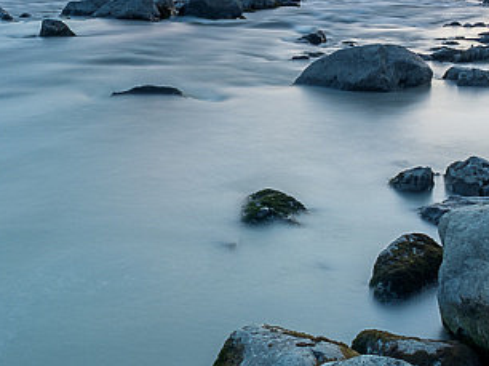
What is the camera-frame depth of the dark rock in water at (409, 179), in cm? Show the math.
Edges: (388, 183), (435, 177)
Real size across the line of sight ≈ 39.2 cm
Size in the image = √((435 - 388)² + (183 - 177)²) = 47 px
Focal length ≈ 630 px
Depth = focal length × real size / size in the image = 630 × 39.2 / 47 = 525.4 cm
